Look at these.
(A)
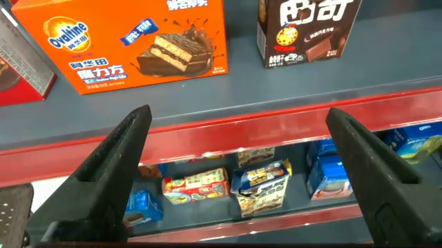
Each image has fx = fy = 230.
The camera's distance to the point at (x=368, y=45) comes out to 27.7 centimeters.
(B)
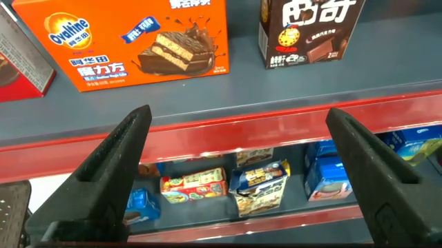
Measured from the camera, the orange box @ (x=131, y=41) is 21.3 centimeters away.
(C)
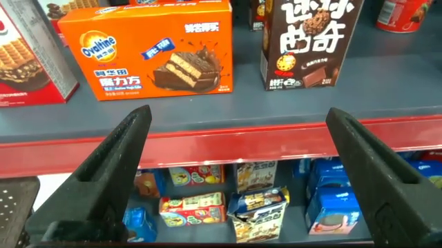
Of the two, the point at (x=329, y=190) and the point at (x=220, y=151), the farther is the point at (x=329, y=190).
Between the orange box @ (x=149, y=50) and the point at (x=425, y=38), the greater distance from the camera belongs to the point at (x=425, y=38).
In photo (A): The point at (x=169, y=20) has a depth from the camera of 20.1 centimeters.
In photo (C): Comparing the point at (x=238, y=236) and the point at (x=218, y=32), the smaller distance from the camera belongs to the point at (x=218, y=32).
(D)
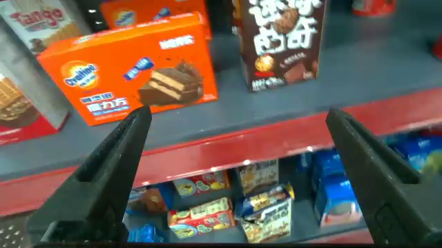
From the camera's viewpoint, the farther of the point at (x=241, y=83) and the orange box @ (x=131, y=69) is the point at (x=241, y=83).
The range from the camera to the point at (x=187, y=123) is 26.7 centimeters.
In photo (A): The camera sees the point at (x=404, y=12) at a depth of 31.6 centimeters.
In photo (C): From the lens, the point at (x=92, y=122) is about 25.6 centimeters away.
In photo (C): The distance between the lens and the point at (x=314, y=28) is 24.0 centimeters.
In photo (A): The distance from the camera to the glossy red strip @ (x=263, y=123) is 22.7 centimeters.
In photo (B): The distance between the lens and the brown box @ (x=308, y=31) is 22.9 centimeters.
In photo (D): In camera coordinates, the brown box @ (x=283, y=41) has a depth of 25.5 centimeters.
